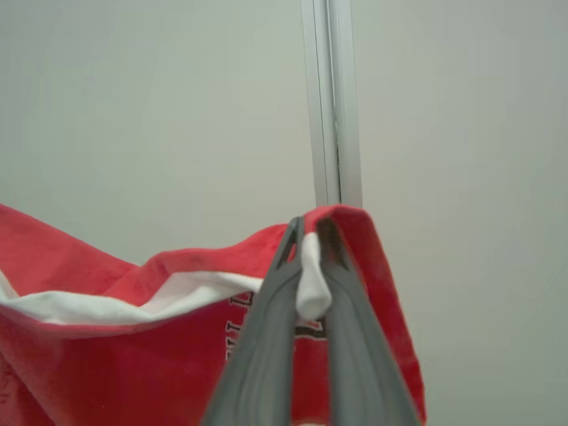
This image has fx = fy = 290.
Input: How far is the spot at pixel (378, 126) from me, looking through this camera (mm)?
Output: 387 millimeters.
Input: From the camera's point of view, which is nearer: the spot at pixel (444, 299) or the spot at pixel (115, 189)?
Output: The spot at pixel (444, 299).
Input: Estimate how far the spot at pixel (54, 184) lies from the spot at pixel (480, 280) in the physical scene. (Unit: mm)
Output: 796 millimeters.
Input: camera-to-spot at pixel (32, 147) minus camera-to-spot at pixel (480, 280) (mm)?
Output: 289 millimeters.
Input: I'd like the distance from the camera to the spot at pixel (294, 94). (Unit: mm)
Output: 435 millimeters.
Input: From the camera, how far is the spot at pixel (54, 184) (mm)?
Output: 631 millimeters.
